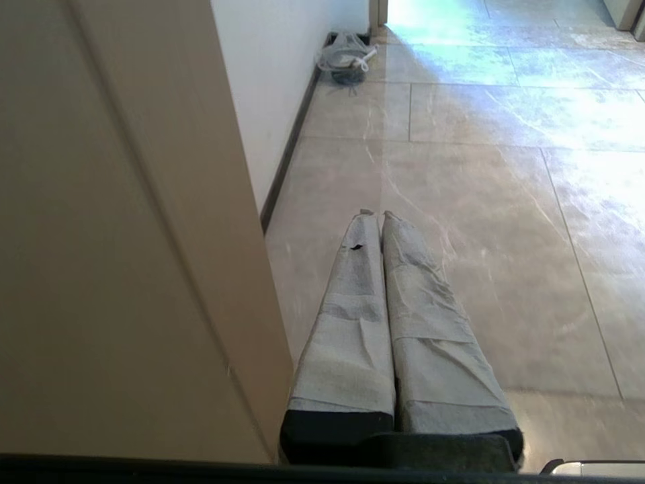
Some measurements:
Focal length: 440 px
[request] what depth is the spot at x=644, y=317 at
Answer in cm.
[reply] 90.0 centimetres
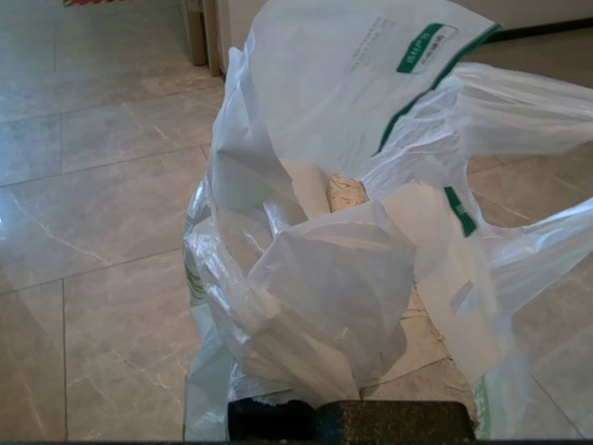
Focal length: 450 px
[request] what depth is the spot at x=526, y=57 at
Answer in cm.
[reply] 195.9 centimetres
